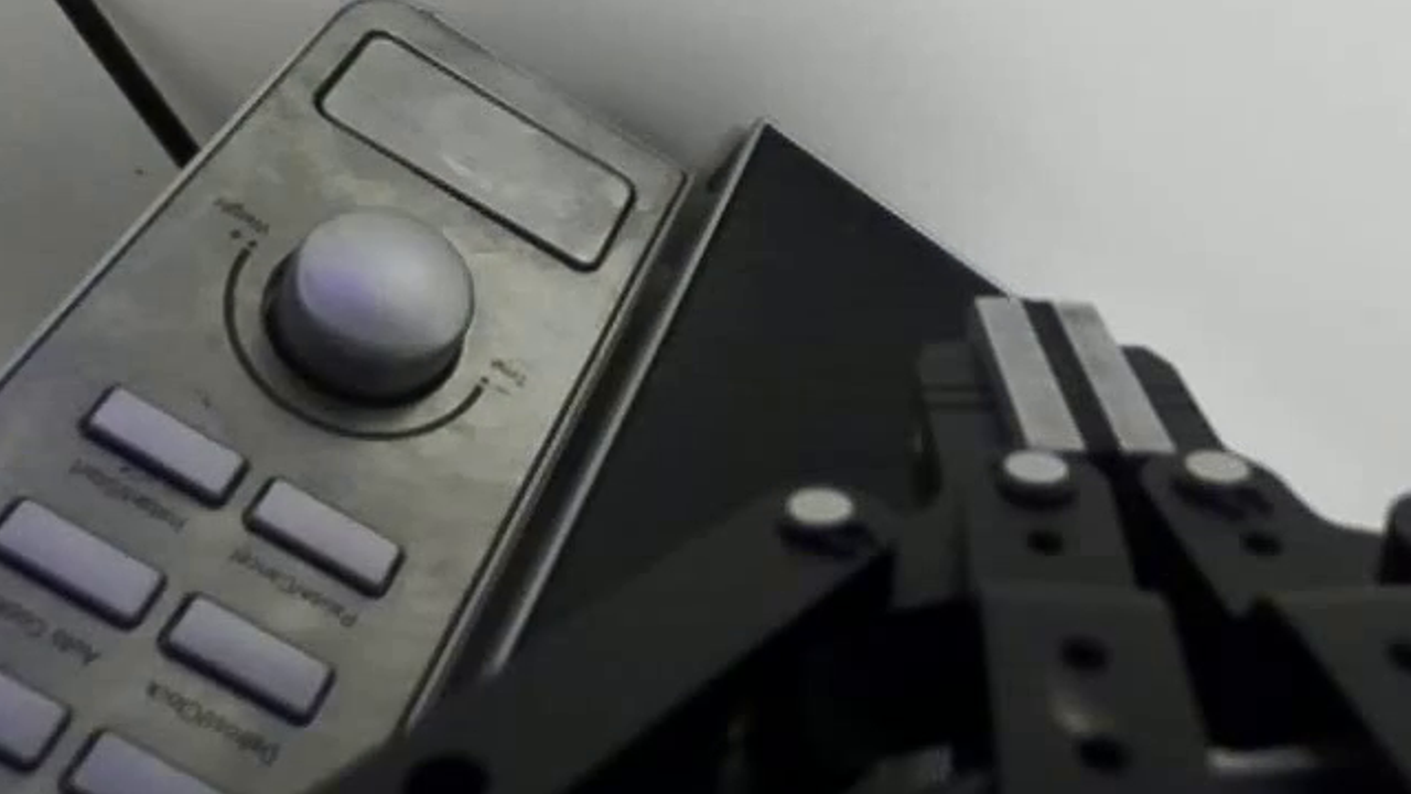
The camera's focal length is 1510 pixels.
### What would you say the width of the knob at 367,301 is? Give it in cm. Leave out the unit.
3.2

